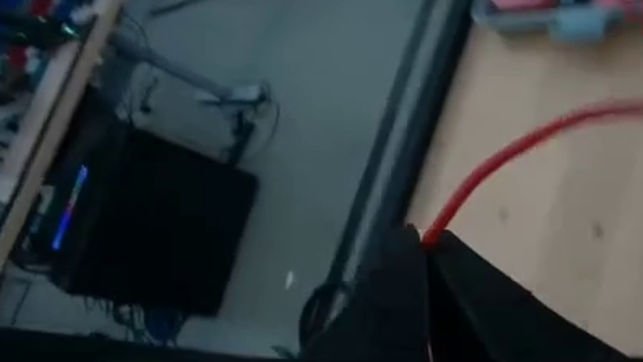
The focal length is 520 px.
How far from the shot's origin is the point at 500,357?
0.059 meters

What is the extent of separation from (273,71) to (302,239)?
998mm

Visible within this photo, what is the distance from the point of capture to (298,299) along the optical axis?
5.880 feet

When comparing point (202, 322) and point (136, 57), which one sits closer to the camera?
point (202, 322)

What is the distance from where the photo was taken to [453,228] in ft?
1.294

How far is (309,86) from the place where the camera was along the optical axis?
2237 mm

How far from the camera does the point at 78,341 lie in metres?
0.802

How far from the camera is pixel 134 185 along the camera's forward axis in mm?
1925

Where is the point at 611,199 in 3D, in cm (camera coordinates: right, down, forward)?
(17.9, 1.2, 30.5)

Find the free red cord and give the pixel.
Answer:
[543,134]

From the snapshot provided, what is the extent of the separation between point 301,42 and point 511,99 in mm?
2125

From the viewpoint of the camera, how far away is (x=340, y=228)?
5.741ft

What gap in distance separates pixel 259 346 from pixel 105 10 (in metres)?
1.414

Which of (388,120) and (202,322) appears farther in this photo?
(202,322)

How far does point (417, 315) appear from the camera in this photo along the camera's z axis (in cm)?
6.8

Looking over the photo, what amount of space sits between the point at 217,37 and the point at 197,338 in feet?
6.131

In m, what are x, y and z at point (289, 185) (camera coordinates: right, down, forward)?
(-0.116, 0.014, 2.081)

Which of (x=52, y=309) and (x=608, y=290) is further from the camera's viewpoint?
(x=52, y=309)
